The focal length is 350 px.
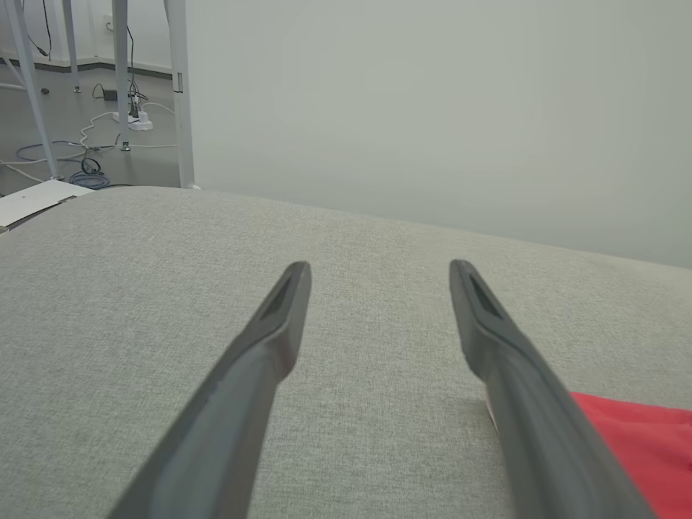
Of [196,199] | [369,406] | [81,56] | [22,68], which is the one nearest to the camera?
[369,406]

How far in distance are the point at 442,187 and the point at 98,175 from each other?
3.984 feet

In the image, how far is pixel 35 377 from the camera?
8.76 inches

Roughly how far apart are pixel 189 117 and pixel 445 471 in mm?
701

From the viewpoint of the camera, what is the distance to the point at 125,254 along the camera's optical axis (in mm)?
334

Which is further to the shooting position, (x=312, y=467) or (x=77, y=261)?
(x=77, y=261)

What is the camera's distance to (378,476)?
0.202 m

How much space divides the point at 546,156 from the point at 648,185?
8.86 inches

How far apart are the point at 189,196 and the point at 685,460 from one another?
537mm

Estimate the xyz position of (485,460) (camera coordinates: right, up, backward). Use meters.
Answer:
(0.086, -0.125, -0.215)

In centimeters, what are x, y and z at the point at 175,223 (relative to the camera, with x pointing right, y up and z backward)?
(-18.5, 4.0, -39.0)

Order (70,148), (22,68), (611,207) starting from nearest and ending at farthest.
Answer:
(611,207)
(22,68)
(70,148)

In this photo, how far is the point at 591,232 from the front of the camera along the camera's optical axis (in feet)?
2.329

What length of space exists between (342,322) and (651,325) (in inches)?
13.05

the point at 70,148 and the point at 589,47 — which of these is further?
the point at 70,148

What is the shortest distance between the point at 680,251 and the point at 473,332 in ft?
3.124

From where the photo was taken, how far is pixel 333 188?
0.713 m

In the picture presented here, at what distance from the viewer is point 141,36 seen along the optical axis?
93.29 inches

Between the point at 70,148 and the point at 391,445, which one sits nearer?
the point at 391,445

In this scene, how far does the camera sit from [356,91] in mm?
606

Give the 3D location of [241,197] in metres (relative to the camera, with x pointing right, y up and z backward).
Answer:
(-0.141, 0.086, -0.485)

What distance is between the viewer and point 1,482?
6.96 inches

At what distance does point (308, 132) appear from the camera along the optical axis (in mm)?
656
